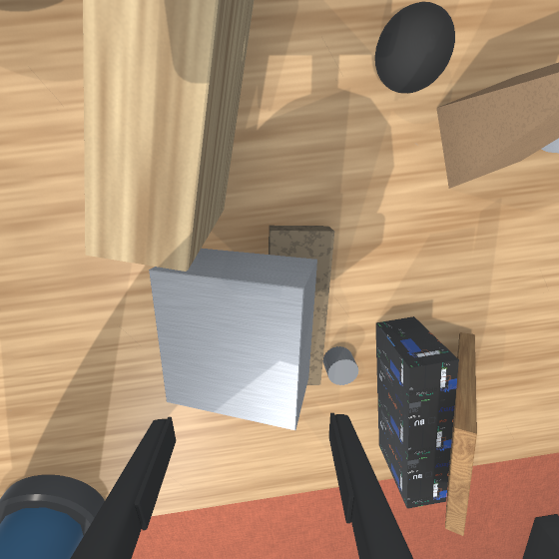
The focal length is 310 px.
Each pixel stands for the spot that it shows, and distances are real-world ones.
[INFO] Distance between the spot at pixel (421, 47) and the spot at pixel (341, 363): 19.3 centimeters
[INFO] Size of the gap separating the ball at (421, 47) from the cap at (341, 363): 17.3 centimeters
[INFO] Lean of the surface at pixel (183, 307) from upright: 71 deg
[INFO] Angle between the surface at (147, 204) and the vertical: 90 deg
